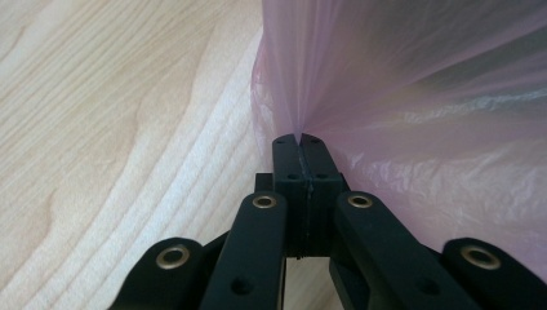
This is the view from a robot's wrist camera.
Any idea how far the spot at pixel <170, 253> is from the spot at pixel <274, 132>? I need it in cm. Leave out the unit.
6.0
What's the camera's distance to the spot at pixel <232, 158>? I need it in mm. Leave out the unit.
121
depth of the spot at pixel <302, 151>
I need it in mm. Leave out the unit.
96
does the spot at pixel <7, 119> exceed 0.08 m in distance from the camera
Yep
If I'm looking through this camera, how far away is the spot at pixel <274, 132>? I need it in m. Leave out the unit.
0.109
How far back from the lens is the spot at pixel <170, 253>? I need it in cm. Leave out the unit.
6.2
